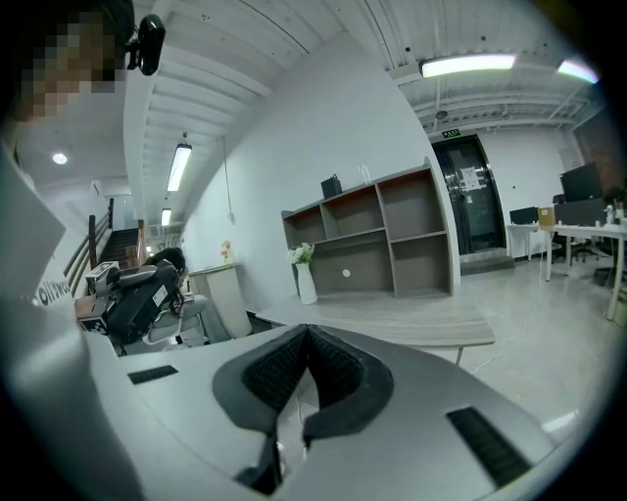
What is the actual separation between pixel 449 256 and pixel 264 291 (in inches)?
60.27

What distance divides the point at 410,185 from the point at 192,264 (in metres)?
4.710

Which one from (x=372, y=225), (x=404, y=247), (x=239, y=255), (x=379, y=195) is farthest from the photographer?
(x=239, y=255)

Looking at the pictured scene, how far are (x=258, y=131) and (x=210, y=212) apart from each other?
1.541 meters

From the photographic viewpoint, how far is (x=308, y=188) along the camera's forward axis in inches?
39.17

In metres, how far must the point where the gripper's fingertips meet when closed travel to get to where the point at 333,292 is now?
0.867

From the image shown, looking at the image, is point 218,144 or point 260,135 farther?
point 218,144

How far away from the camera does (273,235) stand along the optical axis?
4.164 feet

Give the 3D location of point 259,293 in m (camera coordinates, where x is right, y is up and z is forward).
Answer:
(-0.586, -0.455, 1.563)

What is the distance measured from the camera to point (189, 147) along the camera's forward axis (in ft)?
4.161

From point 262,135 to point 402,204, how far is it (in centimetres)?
142.0

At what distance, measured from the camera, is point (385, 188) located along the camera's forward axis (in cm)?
68.3

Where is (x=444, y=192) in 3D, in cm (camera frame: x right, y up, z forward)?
(64.2, 29.2, 54.8)

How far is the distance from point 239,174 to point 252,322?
173.2 centimetres

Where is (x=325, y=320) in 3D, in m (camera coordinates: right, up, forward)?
(0.059, -0.293, 0.599)

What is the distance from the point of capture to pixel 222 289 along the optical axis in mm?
1257

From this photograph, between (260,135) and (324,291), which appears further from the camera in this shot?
(260,135)

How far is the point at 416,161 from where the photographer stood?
1.947 ft

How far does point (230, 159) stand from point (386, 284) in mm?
2175

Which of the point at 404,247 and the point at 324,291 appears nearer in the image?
the point at 404,247

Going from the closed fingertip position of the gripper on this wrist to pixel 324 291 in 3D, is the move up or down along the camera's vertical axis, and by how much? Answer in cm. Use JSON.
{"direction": "down", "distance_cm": 21.5}

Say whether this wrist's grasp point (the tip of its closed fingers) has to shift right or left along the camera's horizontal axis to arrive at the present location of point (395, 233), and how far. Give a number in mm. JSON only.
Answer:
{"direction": "right", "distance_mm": 442}

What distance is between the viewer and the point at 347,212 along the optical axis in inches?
33.37

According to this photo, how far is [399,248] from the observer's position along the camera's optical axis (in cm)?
71.1

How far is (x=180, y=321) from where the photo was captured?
2.789 feet

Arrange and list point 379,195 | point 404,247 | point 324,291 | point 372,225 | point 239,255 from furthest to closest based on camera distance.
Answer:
point 239,255
point 324,291
point 372,225
point 404,247
point 379,195

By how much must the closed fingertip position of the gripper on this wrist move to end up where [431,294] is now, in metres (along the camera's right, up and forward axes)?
(0.564, -0.142, 0.460)
